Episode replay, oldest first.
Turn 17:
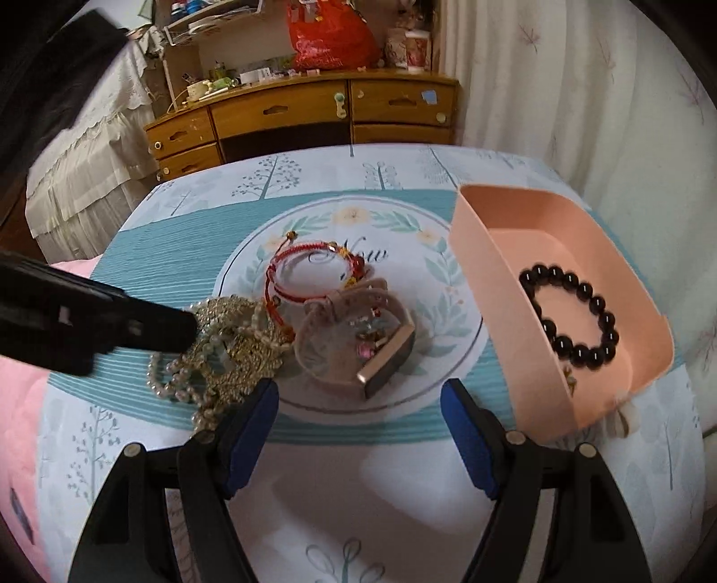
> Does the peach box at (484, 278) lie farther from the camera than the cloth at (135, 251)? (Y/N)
N.
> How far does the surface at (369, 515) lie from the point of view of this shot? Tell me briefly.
Looks like 10.2 cm.
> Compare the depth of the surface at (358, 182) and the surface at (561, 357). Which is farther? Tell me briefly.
The surface at (358, 182) sits farther back.
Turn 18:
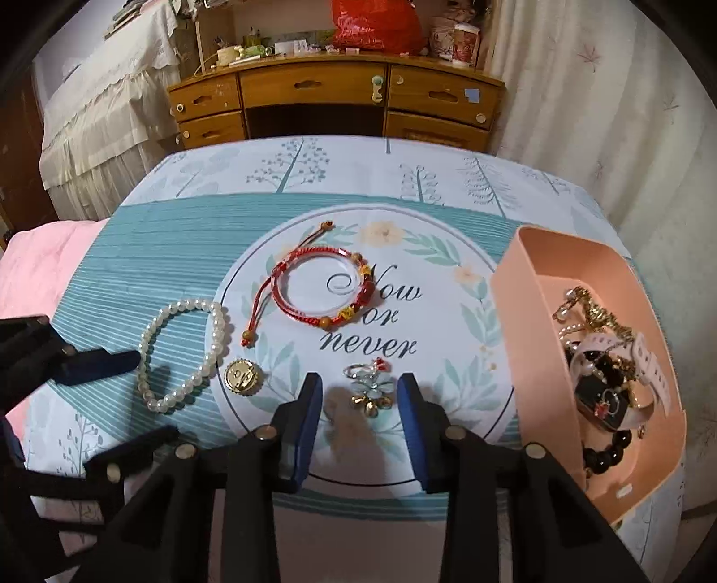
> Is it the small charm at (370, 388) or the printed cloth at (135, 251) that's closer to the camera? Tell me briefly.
The small charm is closest.
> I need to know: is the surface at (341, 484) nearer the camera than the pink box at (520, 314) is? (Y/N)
Y.
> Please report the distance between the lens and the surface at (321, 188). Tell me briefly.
22.9 cm or so.
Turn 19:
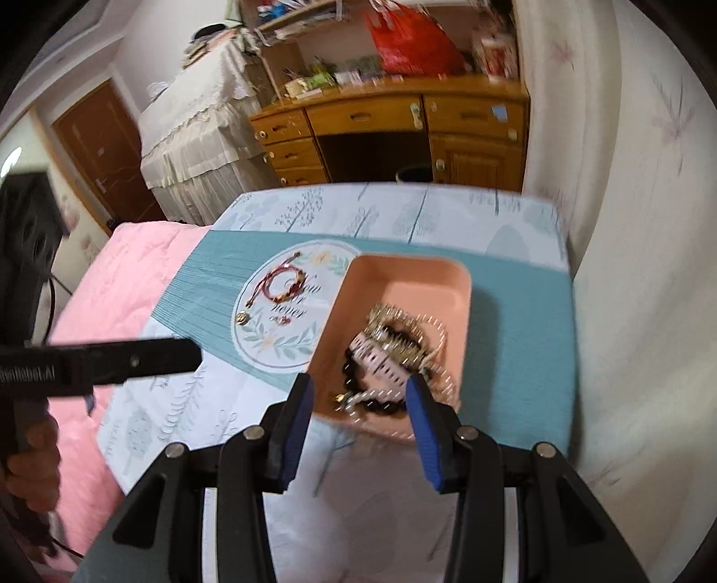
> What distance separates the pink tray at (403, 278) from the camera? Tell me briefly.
About 30.7 cm.
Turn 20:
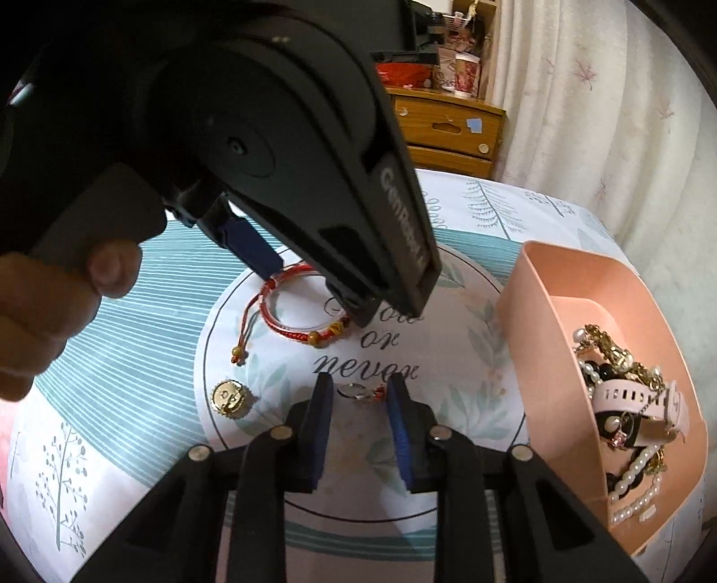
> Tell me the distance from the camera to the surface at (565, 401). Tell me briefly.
Depth: 8.8 cm.
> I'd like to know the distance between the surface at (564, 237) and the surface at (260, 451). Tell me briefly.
Close to 32.3 cm.
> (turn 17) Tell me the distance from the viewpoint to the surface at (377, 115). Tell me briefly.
That's 72.6 cm.
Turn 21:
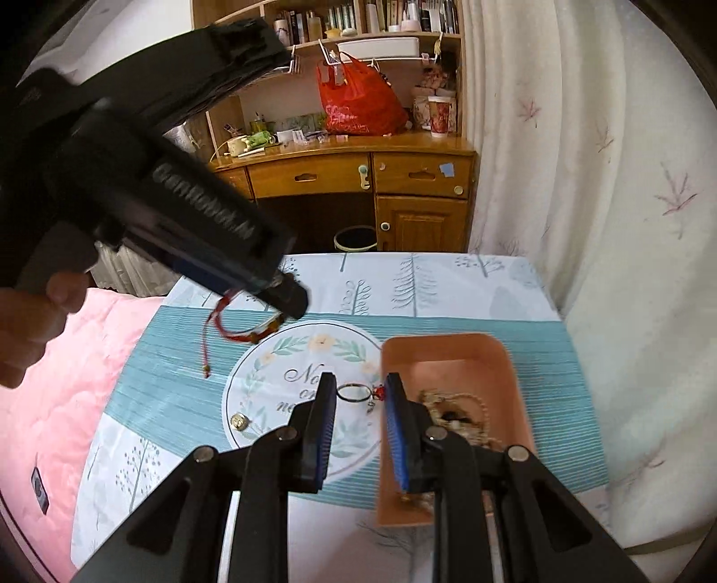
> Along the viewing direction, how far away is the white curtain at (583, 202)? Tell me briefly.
That's 29.0 cm.
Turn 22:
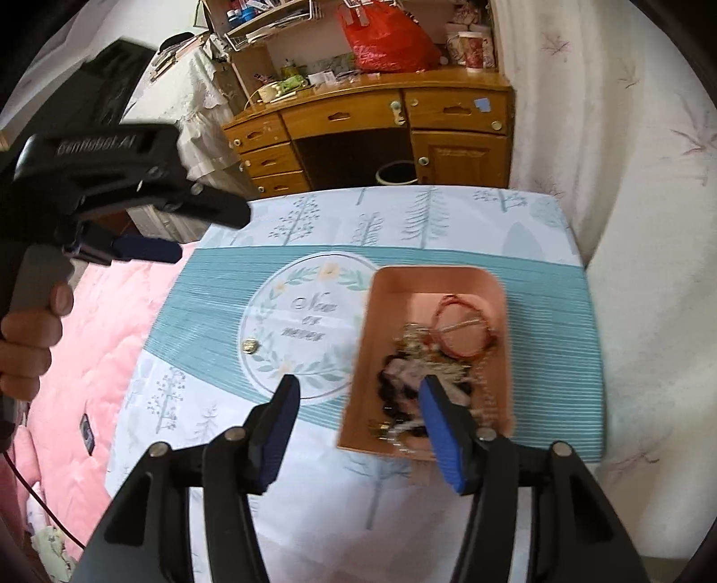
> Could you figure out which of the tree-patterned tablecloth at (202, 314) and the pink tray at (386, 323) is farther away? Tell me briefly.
the tree-patterned tablecloth
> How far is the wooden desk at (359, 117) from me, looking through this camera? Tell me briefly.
79.4 cm from the camera.
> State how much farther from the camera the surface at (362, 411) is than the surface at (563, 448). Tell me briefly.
The surface at (362, 411) is farther by 17.0 cm.
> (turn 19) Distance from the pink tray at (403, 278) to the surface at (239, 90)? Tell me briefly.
143.0 cm
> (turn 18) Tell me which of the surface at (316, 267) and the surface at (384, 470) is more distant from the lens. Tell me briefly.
The more distant is the surface at (316, 267).
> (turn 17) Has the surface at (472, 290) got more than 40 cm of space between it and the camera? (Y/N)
N.
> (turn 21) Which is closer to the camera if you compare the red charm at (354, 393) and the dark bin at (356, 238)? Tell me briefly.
Should be the red charm.
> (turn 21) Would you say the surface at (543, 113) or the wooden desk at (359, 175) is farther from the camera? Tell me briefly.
The wooden desk at (359, 175) is deeper.
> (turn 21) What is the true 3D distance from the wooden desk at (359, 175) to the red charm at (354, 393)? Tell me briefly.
Close to 80.9 cm.
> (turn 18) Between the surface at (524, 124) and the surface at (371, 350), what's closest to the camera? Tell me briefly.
Going with the surface at (371, 350).
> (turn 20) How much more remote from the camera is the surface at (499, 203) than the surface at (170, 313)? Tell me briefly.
The surface at (499, 203) is 10.5 cm farther back.
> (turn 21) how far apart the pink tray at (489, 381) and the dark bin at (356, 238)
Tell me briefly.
Estimated: 115.2 cm.
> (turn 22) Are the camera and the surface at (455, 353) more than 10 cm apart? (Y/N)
Y.
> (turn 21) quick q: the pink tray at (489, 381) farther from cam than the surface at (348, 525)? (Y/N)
Y.
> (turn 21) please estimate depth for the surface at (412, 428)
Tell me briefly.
8.0 cm from the camera.
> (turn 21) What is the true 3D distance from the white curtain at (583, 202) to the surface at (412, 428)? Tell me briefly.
That's roughly 43.5 cm.
